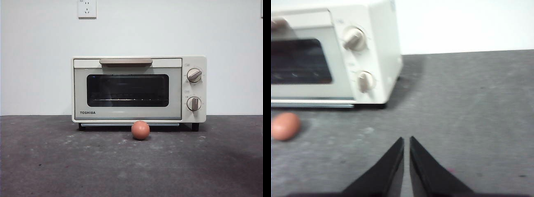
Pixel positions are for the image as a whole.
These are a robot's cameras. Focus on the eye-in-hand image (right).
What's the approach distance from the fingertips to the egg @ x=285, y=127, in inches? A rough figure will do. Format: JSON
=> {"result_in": 7}
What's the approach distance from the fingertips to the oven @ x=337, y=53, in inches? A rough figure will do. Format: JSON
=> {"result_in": 9}
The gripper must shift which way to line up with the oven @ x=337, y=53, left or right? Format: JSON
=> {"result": "left"}
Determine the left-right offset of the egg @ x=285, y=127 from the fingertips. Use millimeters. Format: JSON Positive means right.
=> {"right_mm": -209}
